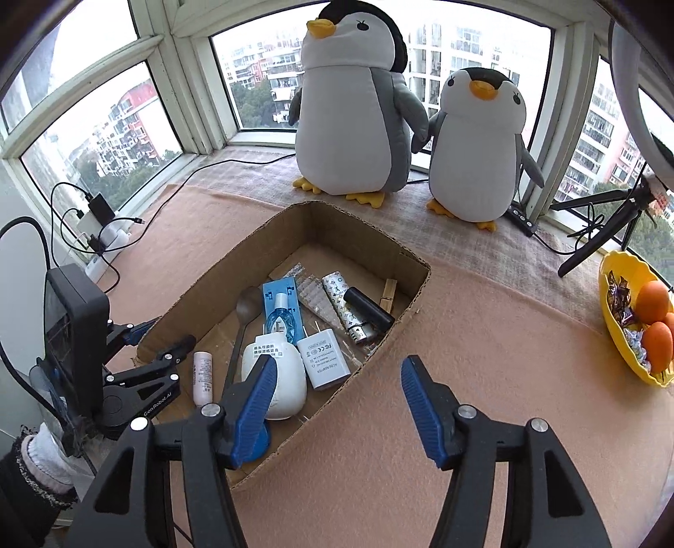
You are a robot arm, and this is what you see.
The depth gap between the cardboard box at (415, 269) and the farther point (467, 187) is 4.9 centimeters.
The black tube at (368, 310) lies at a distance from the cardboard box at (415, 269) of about 5.7 centimeters.
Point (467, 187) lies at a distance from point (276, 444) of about 35.6 centimeters.
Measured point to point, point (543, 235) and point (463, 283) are 19.6 centimeters apart.
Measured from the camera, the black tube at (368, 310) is 24.2 centimeters away.
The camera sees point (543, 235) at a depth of 30.6 centimeters.
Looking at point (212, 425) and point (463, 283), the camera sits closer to point (212, 425).
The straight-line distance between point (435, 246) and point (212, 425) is 31.1 centimeters.
